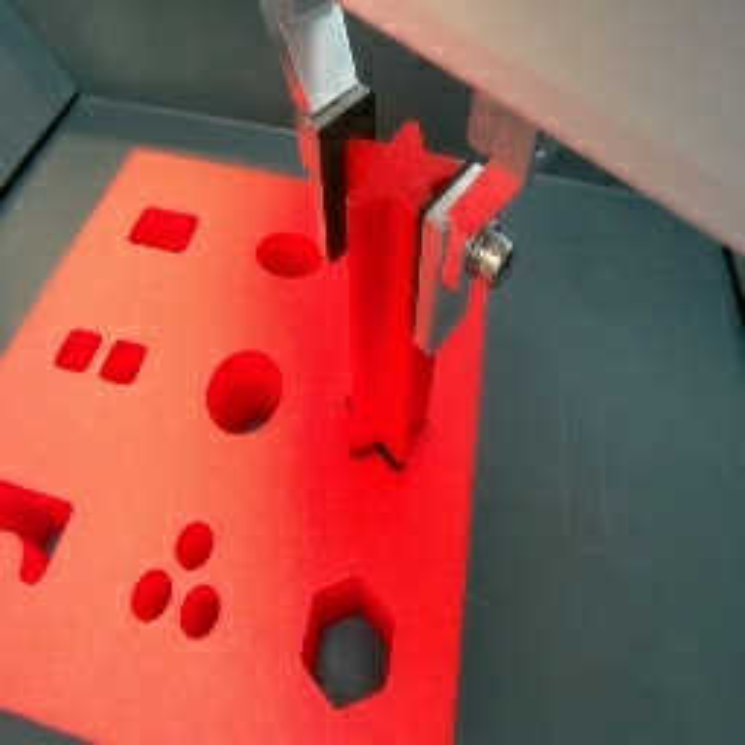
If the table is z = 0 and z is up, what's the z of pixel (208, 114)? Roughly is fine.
0 centimetres.
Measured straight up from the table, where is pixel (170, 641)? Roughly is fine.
5 centimetres.
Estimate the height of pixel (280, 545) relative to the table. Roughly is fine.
5 centimetres.
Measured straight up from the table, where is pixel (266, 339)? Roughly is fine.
5 centimetres.
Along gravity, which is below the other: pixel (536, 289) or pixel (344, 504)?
Pixel (536, 289).
